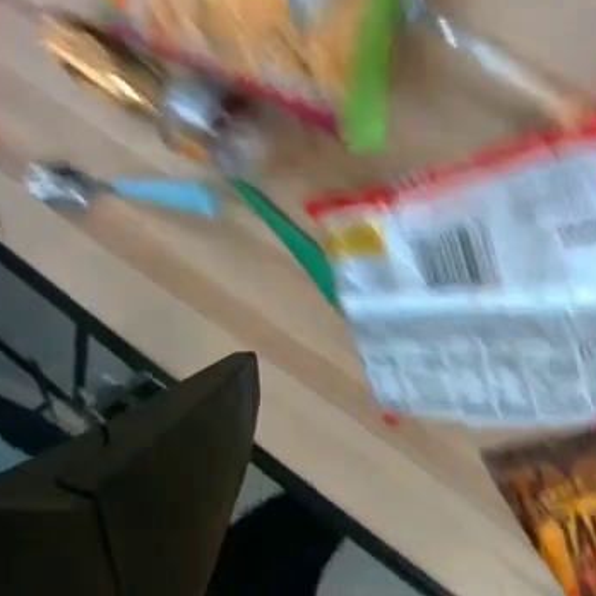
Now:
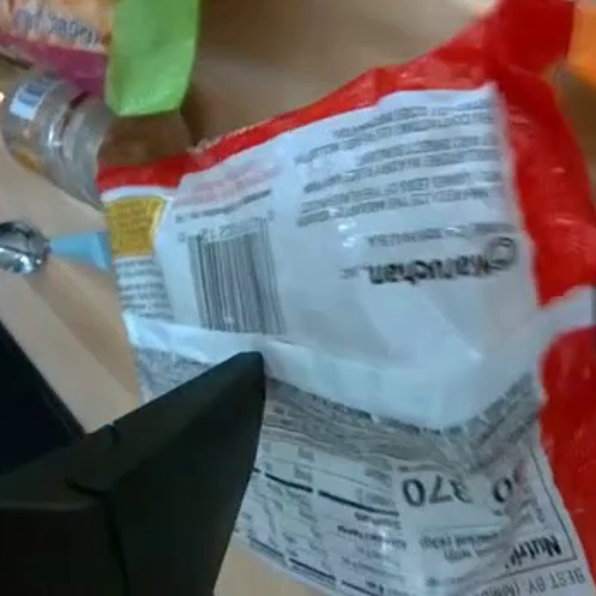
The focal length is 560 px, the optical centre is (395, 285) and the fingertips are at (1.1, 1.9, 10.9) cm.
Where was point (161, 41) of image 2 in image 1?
[369, 105]
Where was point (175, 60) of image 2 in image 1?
[376, 116]
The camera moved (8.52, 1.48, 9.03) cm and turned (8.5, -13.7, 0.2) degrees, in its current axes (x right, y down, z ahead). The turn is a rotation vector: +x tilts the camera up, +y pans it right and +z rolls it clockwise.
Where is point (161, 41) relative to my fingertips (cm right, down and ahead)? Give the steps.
In image 1: (369, 105)
Lens distortion: small
Corrected for the turn = (369, 105) rotated by (-8.5, 13.7, -0.2) degrees = (503, 191)
Disparity in x = 503 - 161 = 342 px
Pixels from centre = 503 - 395 = 108 px
Depth = (focal length · move right - pixels from centre · move ahead) / disparity = (560 · 8.52 - 108 · 9.03) / 342 = (4771.2 - 975.24) / 342 = 3795.96 / 342 = 11.1 cm
Right of the camera = (x - centre x) · depth / focal length = (161 - 395) · 11.1 / 560 = -4.6 cm
Down from the camera = (y - centre y) · depth / focal length = (41 - 285) · 11.1 / 560 = -4.8 cm
Offset = (right, down, depth) - fingertips = (-4.6, -4.8, 11.1) - (1.1, 1.9, 10.9) = (-5.7, -6.7, 0.2) cm
If I closed now, would that point be between the fingertips? no
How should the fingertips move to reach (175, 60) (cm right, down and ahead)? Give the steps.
In image 1: (376, 116)
Lens distortion: small
Corrected for the turn = (376, 116) rotated by (-8.5, 13.7, -0.2) degrees = (510, 201)
Disparity in x = 510 - 175 = 335 px
Pixels from centre = 510 - 395 = 115 px
Depth = (focal length · move right - pixels from centre · move ahead) / disparity = (560 · 8.52 - 115 · 9.03) / 335 = (4771.2 - 1038.45) / 335 = 3732.75 / 335 = 11.1 cm
Right of the camera = (x - centre x) · depth / focal length = (175 - 395) · 11.1 / 560 = -4.4 cm
Down from the camera = (y - centre y) · depth / focal length = (60 - 285) · 11.1 / 560 = -4.5 cm
Offset = (right, down, depth) - fingertips = (-4.4, -4.5, 11.1) - (1.1, 1.9, 10.9) = (-5.5, -6.4, 0.2) cm
If I closed now, would that point be between the fingertips? no
